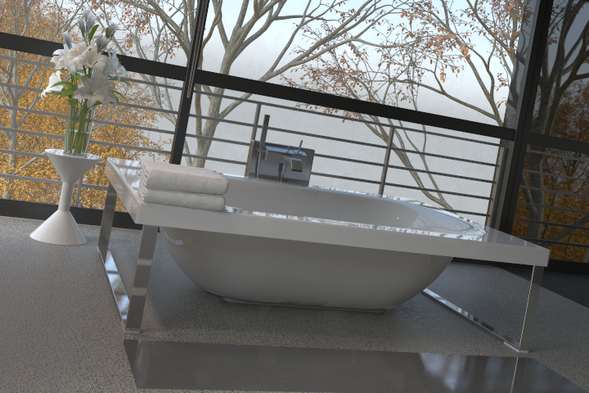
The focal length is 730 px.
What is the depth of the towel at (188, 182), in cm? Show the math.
Edge pixels: (139, 180), (226, 191)
Real size ≈ 35.4 cm
Size in the image = √((226 − 139)² + (191 − 180)²) = 88 px
Depth = focal length × real size / size in the image = 730 × 35.4 / 88 = 293.7 cm
